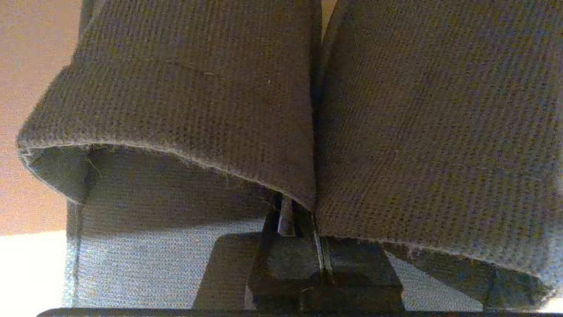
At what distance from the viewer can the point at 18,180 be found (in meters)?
0.138

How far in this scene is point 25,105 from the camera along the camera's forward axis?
0.142m

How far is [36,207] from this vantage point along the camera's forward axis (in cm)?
13.7

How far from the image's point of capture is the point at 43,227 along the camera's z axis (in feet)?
0.443

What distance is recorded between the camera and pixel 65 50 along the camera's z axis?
14.4 centimetres

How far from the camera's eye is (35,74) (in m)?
0.142

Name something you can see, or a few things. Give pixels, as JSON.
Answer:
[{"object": "lighter grey-blue insole", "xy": [145, 268]}]

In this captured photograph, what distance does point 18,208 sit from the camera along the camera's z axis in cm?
13.7

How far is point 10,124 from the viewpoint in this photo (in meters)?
0.142
